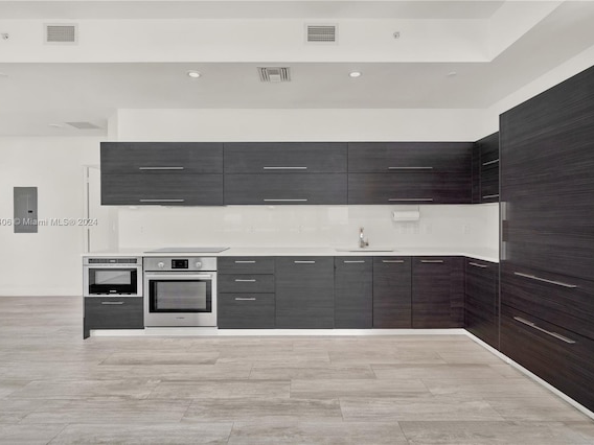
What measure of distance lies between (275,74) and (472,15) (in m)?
1.72

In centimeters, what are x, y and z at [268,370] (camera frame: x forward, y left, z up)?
(321, 24, -123)

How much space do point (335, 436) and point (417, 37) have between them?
3.10 meters

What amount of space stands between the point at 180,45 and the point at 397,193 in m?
2.69

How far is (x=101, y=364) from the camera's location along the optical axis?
3.38 meters

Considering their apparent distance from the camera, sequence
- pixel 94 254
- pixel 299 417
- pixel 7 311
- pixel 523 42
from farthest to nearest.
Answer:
pixel 7 311 → pixel 94 254 → pixel 523 42 → pixel 299 417

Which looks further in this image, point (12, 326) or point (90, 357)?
point (12, 326)

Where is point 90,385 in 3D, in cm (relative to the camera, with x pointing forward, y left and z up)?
(293, 156, -124)

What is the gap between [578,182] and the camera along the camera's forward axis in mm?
2360

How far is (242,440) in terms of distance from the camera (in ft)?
7.24

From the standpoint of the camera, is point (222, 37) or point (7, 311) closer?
point (222, 37)

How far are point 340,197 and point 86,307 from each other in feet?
9.84

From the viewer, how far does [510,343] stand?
316 cm

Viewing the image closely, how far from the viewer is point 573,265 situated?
2.41 metres

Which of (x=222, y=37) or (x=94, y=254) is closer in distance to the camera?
(x=222, y=37)

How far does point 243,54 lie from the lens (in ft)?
10.8

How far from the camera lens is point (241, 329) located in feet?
13.6

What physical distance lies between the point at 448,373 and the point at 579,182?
68.2 inches

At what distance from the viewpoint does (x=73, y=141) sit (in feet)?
20.9

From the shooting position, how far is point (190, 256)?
4.12 m

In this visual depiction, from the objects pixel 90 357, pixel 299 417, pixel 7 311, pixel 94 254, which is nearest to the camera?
pixel 299 417

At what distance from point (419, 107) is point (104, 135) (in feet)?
16.0

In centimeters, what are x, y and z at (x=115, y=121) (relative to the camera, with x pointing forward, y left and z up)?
(489, 229, 127)
